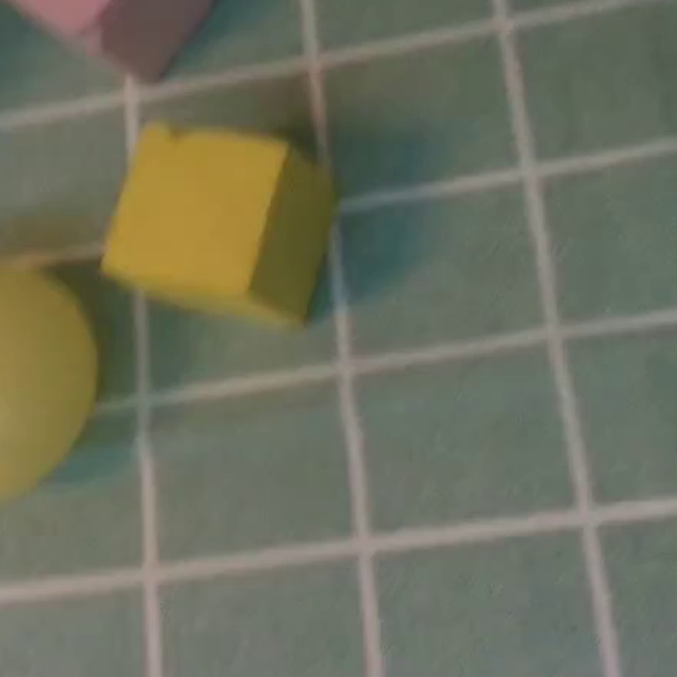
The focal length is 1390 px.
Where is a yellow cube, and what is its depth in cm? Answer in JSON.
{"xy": [218, 232], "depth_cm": 28.9}
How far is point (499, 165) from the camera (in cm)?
31.8
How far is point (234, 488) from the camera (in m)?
0.306
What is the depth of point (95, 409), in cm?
32.0
